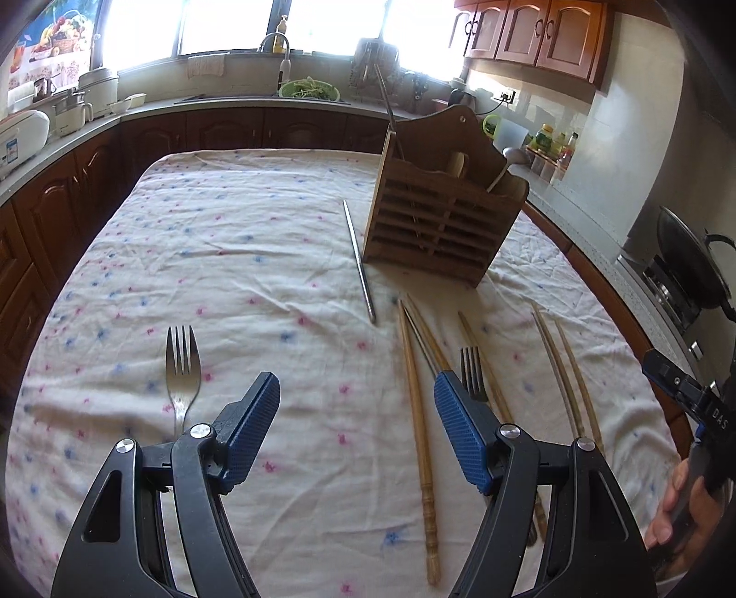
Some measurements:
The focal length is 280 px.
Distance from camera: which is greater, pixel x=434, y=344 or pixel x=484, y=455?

Pixel x=434, y=344.

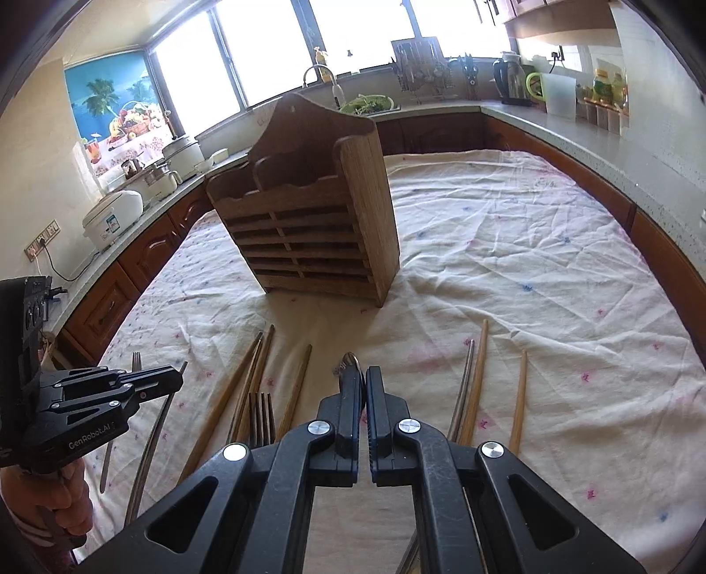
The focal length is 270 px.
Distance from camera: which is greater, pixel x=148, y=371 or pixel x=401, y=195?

Pixel x=401, y=195.

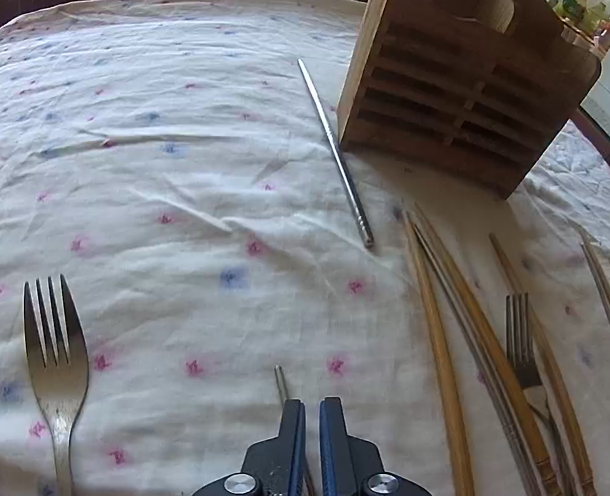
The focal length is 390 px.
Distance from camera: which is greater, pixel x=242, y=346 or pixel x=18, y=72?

Pixel x=18, y=72.

